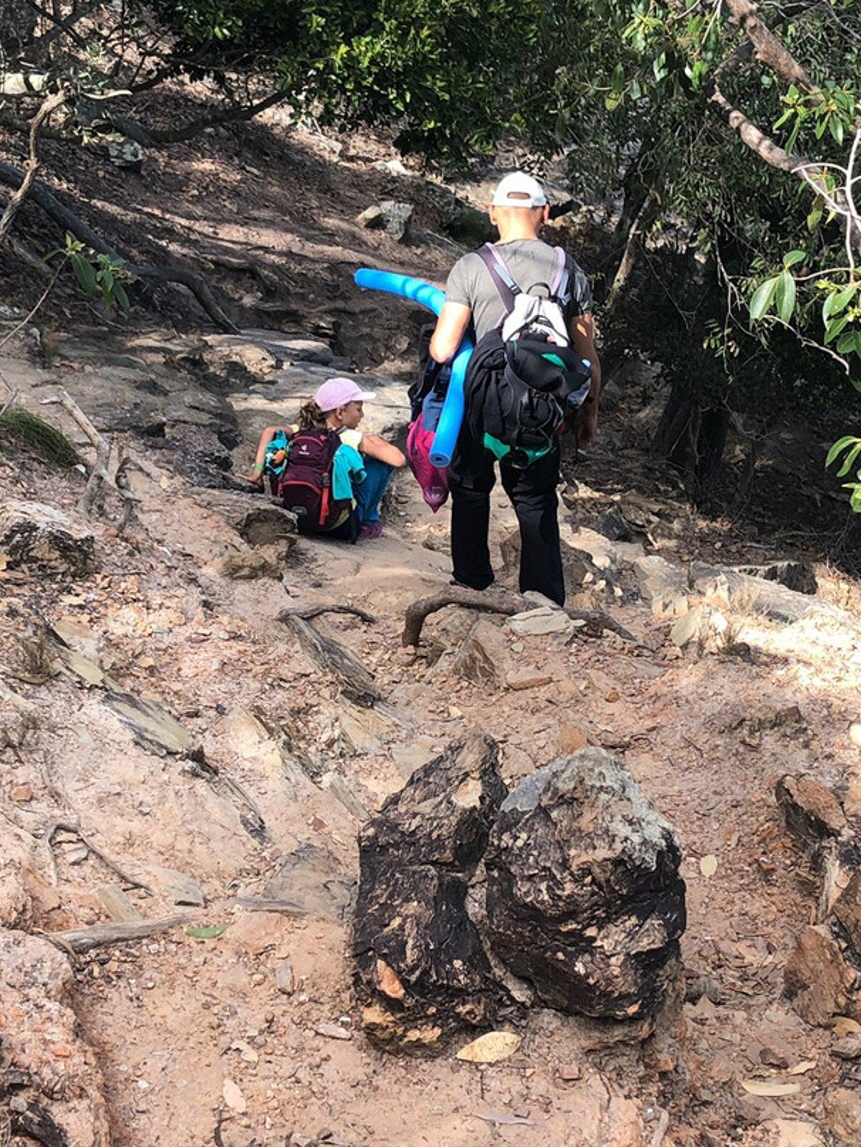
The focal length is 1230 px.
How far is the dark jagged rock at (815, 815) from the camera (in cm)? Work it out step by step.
Endpoints: (787, 774), (814, 845)
True size ≈ 24.2 cm
Size in pixels = √((814 − 787)² + (845 − 774)²) = 76 px
Depth = focal length × true size / size in pixels = 1230 × 24.2 / 76 = 391.7 cm
